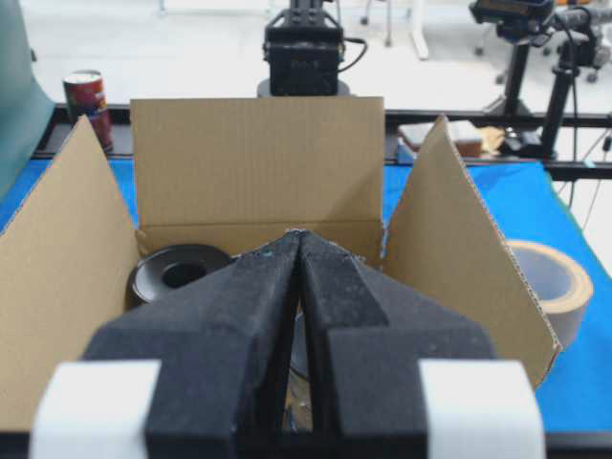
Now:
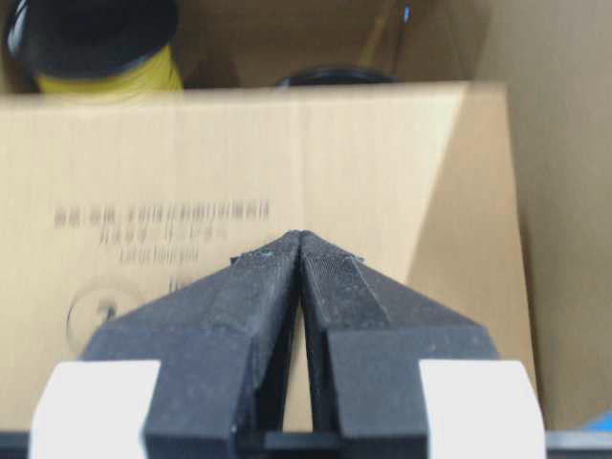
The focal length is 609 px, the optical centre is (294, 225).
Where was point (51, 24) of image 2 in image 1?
[157, 274]
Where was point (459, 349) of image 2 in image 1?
on the gripper
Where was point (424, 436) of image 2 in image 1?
on the gripper
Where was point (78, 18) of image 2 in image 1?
[174, 270]
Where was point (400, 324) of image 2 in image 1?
on the gripper
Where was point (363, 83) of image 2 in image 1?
hidden
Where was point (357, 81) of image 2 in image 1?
hidden
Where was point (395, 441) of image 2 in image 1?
on the gripper
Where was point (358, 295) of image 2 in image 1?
on the gripper
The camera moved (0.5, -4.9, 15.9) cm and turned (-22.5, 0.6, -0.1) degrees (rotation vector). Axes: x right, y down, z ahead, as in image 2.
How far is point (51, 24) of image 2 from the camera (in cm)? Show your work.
Same point in image 1: (157, 274)
Lens distortion: small
With the camera's turn undone = (157, 274) rotated by (22.5, -0.6, 0.1) degrees = (144, 28)
Disparity in x = 144 − 51 = 93 px
Pixels from centre = 144 − 294 = -150 px
Depth = (focal length × move right − pixels from centre × move ahead) / disparity = (609 × 0.5 − (-150) × 15.9) / 93 = (304.5 − (-2385)) / 93 = 2689.5 / 93 = 28.9 cm
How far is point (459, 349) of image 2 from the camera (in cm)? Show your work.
Same point in image 1: it moves with the camera, so can't triangulate
Estimated depth ≈ 7.2 cm
